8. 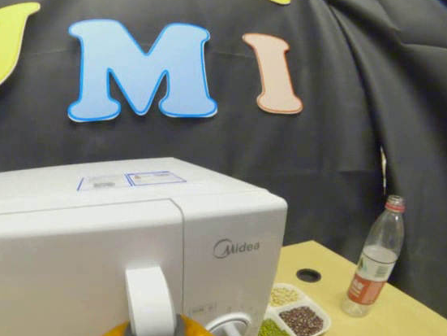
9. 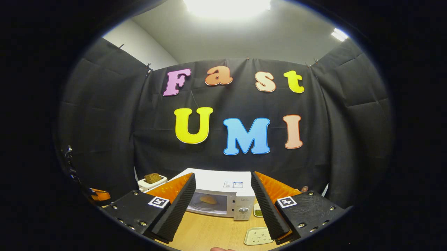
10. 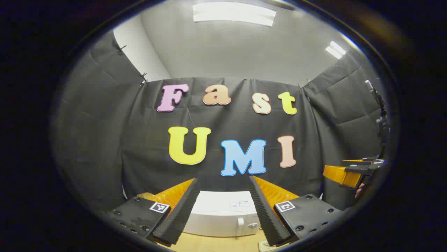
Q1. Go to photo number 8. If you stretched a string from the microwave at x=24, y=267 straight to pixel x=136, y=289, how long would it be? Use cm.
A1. about 6.5 centimeters

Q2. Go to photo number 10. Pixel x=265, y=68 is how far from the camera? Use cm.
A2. about 203.0 centimeters

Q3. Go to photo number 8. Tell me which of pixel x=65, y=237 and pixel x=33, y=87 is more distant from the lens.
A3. pixel x=33, y=87

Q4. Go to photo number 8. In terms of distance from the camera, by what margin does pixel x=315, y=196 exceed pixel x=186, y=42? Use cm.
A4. about 21.5 centimeters

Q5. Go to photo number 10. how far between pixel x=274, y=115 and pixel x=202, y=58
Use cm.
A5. about 208.4 centimeters

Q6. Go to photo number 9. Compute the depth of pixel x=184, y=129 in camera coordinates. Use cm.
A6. about 80.8 centimeters

